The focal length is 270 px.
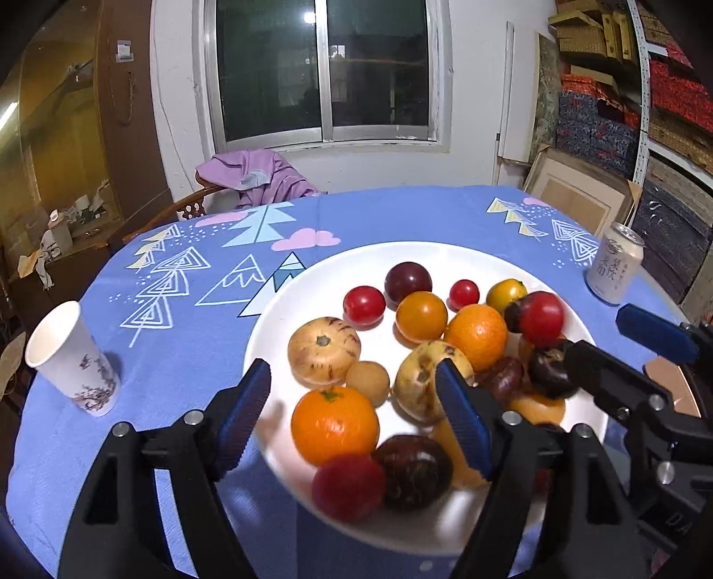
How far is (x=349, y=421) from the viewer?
11.6 cm

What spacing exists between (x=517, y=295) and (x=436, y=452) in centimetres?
14.9

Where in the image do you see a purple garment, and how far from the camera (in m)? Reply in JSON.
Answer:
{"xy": [259, 178], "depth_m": 0.860}

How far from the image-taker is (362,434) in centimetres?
11.4

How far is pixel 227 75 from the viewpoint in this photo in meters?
0.912

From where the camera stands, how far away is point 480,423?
7.0 centimetres

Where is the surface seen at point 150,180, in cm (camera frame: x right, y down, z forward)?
(-89.1, -50.0, 89.1)

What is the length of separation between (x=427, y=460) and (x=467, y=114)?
1.446 metres

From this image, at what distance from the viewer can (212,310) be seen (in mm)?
251

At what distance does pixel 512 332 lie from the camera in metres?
0.165

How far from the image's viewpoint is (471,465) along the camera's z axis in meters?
0.067

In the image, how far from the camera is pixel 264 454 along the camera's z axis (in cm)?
11.1

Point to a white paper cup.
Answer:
(71, 361)

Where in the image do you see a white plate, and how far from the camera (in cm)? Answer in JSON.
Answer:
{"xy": [276, 330], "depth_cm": 18.9}

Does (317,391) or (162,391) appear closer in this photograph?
(317,391)

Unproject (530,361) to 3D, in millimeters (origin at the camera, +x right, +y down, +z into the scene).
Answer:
(101, 39, 129)

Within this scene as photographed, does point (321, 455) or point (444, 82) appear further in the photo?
point (444, 82)

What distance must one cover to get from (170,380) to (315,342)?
138 millimetres

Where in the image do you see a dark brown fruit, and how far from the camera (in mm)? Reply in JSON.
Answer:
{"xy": [412, 470], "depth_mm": 91}

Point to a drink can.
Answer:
(615, 263)

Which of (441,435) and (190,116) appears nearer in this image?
(441,435)

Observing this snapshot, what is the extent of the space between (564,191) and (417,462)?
1.402m
